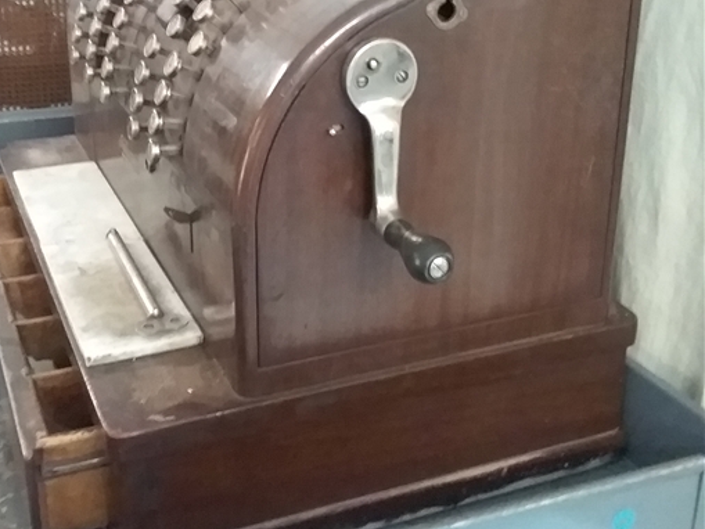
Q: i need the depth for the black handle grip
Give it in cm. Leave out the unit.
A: 106.4
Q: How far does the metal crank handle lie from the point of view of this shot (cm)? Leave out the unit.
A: 109.7
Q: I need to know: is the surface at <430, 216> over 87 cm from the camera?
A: Yes.
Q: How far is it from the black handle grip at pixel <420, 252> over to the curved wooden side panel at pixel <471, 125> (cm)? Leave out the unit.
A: 12.8
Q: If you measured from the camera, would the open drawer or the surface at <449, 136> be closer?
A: surface at <449, 136>
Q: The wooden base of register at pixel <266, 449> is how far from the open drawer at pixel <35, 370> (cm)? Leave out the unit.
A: 27.8
